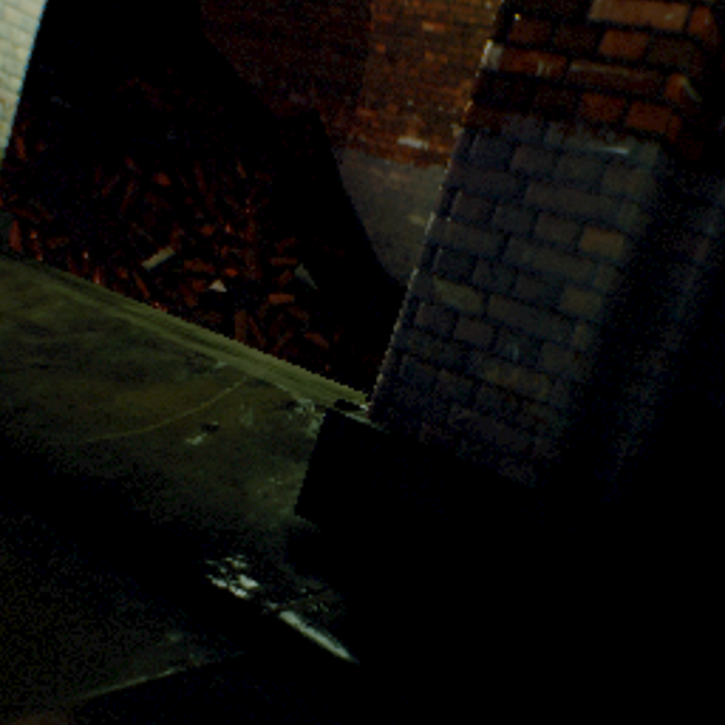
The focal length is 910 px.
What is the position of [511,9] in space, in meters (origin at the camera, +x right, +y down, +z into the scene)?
(0.47, -1.10, 3.02)

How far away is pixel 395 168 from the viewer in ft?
32.5

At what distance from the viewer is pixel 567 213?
2.84 m

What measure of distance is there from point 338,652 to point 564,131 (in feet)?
5.62

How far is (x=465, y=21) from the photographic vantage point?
30.5 ft

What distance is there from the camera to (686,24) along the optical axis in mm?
2715

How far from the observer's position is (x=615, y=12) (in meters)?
2.83

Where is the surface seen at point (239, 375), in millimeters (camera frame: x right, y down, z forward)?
(-550, 76, 4064)

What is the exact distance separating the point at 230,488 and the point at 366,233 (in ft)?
23.2

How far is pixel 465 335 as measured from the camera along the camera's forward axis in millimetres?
2983

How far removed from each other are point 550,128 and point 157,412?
1916 mm

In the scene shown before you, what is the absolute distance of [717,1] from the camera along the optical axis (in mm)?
2732

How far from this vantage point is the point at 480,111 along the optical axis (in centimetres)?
304

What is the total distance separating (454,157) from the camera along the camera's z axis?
3.07m

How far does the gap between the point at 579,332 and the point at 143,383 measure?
204cm

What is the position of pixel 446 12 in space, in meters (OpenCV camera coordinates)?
(0.83, -3.40, 9.41)
